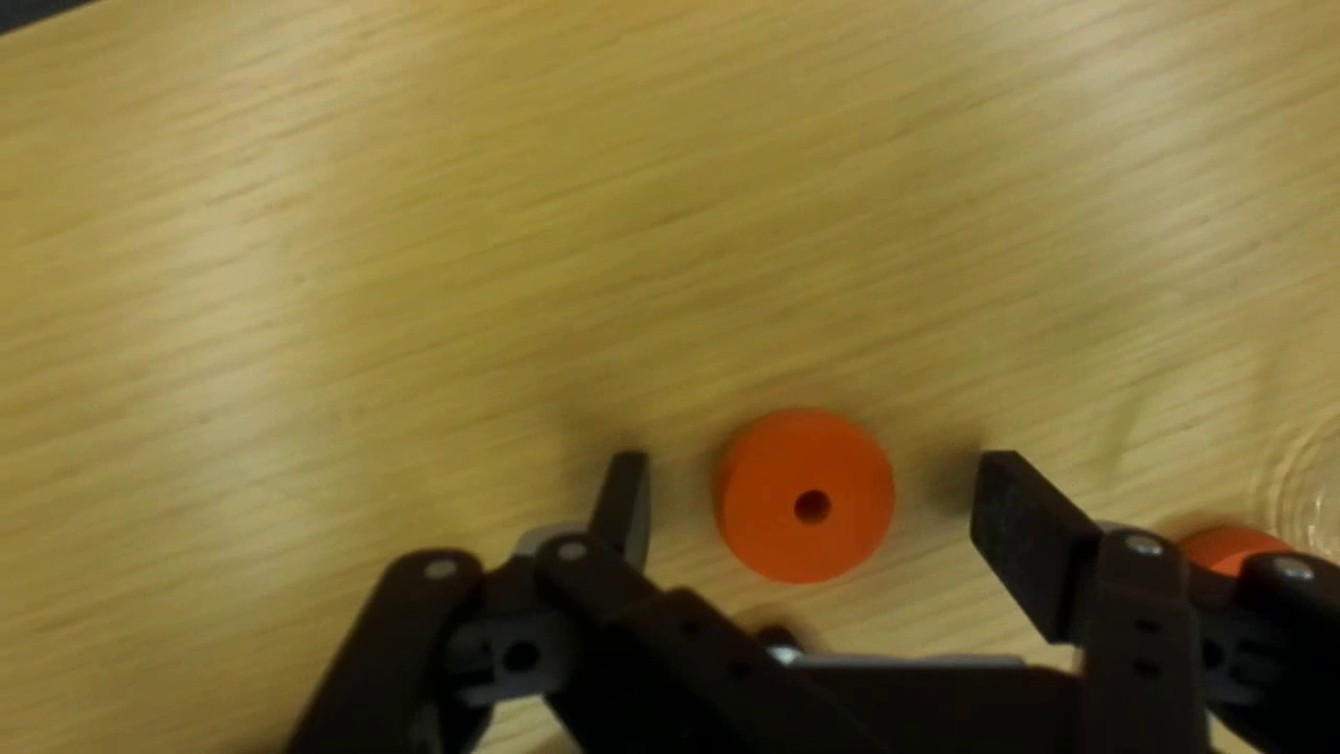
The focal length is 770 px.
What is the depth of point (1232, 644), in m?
0.112
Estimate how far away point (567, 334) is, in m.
0.154
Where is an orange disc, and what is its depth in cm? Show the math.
Pixel: (802, 474)
Opposite edges: (716, 496), (893, 496)
Size in pixels = 893 - 716 = 177 px
Real size ~ 3.6 cm
Depth = focal length * real size / size in pixels = 770 * 3.6 / 177 = 15.7 cm
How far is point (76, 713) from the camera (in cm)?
16.6
